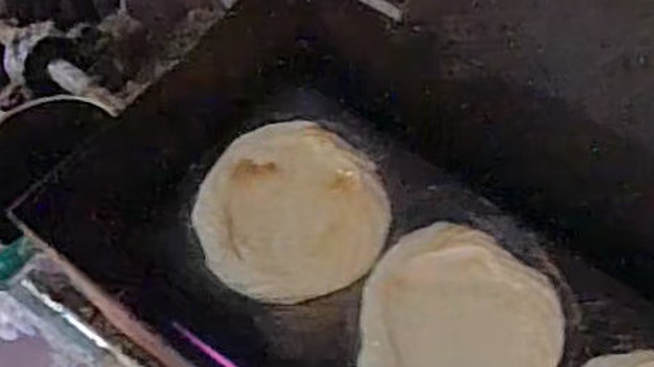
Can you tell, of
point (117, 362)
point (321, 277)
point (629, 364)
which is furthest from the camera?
point (117, 362)

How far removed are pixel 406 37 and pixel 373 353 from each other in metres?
0.229

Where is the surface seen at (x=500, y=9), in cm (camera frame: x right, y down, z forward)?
(12.0, -12.0, 56.1)

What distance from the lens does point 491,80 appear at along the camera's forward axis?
576mm

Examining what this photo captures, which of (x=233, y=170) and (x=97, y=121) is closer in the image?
(x=233, y=170)

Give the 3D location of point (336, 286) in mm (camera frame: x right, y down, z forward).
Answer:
(7, 74, 575)

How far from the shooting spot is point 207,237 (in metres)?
0.593

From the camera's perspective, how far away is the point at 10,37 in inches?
30.29

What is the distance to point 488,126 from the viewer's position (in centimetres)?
58.2

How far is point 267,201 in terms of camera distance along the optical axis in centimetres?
60.2

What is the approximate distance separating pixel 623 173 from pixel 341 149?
0.204 metres

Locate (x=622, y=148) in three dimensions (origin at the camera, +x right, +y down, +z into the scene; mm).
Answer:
(197, -24, 531)

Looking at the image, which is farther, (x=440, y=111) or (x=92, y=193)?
(x=92, y=193)

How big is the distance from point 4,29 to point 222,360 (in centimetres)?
36.6

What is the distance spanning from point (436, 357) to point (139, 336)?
292mm

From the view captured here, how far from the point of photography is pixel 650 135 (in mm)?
518

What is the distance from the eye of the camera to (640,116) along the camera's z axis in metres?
0.521

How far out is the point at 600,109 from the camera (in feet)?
1.759

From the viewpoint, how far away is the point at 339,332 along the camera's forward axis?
55.8cm

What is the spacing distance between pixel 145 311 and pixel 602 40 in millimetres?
442

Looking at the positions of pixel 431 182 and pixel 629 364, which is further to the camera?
pixel 431 182

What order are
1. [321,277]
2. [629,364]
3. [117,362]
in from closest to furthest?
[629,364], [321,277], [117,362]

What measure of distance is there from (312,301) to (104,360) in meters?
0.246
